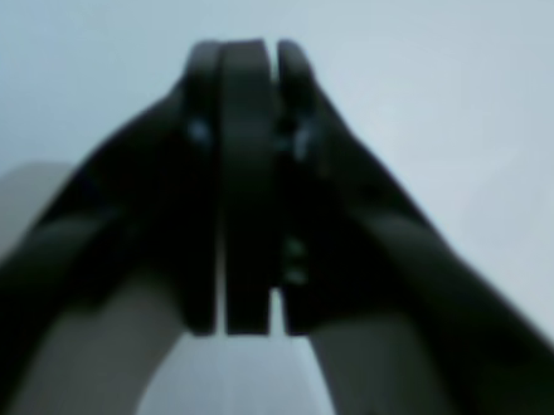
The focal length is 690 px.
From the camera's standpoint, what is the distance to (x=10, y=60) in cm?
17.9

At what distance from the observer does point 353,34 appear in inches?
7.88

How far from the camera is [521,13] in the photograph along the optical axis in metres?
0.212

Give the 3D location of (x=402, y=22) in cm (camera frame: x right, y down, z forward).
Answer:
(3.8, -5.6, 20.4)

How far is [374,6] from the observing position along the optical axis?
0.663 ft

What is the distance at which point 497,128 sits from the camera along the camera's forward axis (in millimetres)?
208

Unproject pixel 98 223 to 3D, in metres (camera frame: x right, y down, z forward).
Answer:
(-0.020, 0.002, 0.078)

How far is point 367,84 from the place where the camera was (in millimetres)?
200

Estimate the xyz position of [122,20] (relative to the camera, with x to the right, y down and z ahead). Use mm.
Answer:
(-44, -53, 186)

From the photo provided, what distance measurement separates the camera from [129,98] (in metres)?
0.185

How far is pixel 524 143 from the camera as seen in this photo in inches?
8.24

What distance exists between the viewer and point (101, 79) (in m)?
0.184
